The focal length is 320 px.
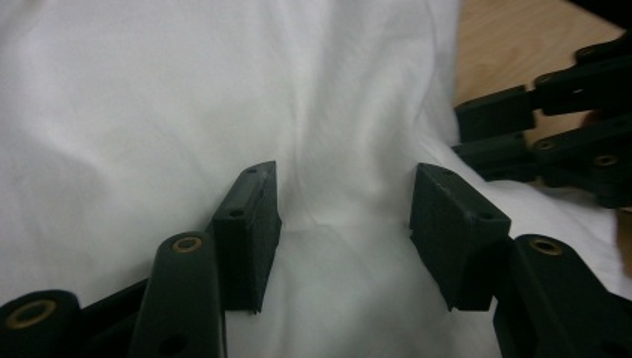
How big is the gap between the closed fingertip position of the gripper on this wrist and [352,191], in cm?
2.5

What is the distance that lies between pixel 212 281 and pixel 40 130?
0.372 ft

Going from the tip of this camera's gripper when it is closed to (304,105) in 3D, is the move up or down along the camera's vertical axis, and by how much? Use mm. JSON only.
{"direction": "up", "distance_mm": 40}

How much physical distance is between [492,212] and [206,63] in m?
0.14

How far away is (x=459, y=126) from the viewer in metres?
0.18

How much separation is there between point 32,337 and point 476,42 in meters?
0.31

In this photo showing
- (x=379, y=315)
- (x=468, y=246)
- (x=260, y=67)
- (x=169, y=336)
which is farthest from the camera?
(x=260, y=67)

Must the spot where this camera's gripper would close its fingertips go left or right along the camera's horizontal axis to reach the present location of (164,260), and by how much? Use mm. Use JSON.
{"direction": "left", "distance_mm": 42}

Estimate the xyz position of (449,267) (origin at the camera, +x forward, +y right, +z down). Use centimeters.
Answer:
(8.5, 3.6, 2.4)

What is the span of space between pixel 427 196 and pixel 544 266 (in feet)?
0.13

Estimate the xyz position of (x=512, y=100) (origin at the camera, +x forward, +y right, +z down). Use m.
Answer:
(0.168, 0.104, -0.041)

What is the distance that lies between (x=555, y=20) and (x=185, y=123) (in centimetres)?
34.4

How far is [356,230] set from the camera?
134 mm

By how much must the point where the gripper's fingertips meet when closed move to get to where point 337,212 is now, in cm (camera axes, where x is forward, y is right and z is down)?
(2.6, -0.1, 0.8)

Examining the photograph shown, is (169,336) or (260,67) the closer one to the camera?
(169,336)

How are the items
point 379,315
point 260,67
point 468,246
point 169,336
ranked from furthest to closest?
point 260,67, point 379,315, point 468,246, point 169,336

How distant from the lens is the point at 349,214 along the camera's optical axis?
138mm

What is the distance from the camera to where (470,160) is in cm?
15.5

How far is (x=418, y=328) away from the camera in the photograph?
104mm

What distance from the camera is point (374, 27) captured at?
0.15m

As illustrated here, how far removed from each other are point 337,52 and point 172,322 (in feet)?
0.42

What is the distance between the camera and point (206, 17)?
0.16 meters

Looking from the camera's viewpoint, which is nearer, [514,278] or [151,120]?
[514,278]

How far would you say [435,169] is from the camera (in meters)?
0.10

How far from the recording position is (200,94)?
0.484 feet

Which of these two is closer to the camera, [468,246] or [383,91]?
[468,246]

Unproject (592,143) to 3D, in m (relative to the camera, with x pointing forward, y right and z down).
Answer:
(0.123, 0.107, -0.013)
